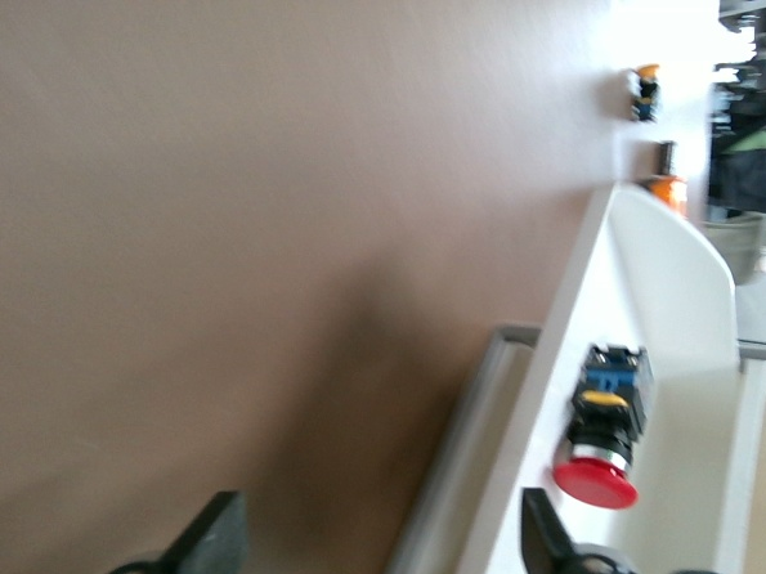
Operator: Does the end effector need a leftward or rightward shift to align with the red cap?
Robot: Right, that's it.
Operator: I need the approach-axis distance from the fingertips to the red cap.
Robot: Still 2.9 inches.
